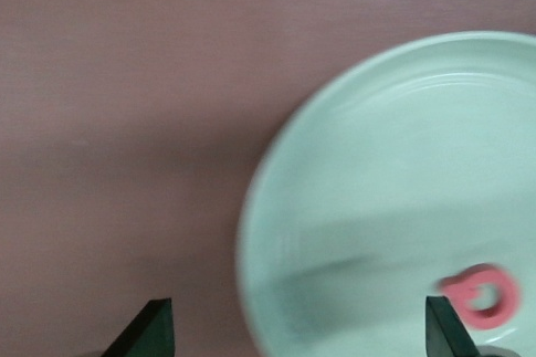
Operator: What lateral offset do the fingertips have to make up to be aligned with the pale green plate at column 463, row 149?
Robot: 7.4 cm right.
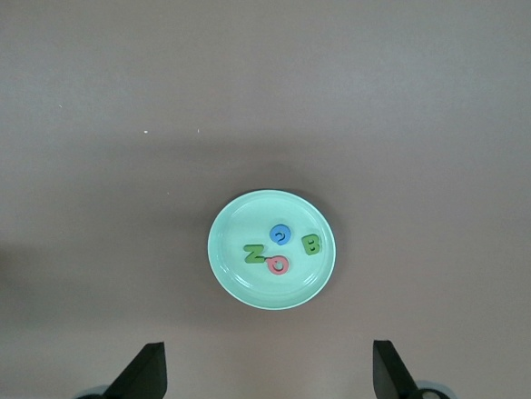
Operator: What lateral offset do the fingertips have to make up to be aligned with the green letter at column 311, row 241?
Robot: 4.5 cm right.
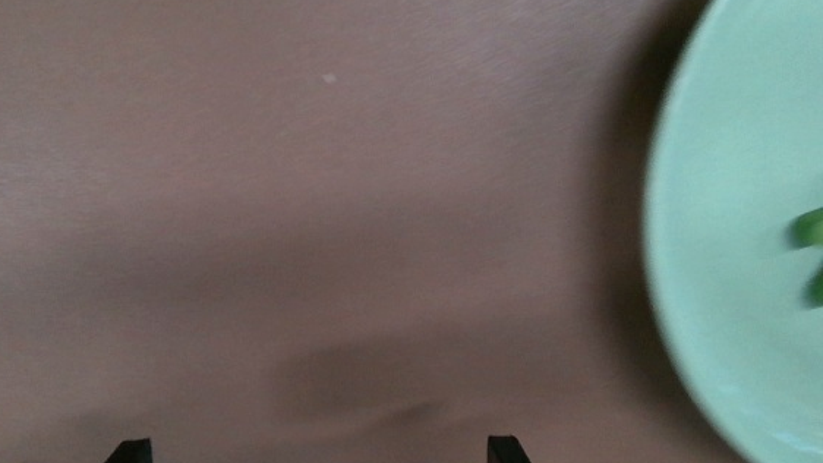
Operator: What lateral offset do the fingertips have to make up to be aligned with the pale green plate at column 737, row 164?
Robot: 12.3 cm right.
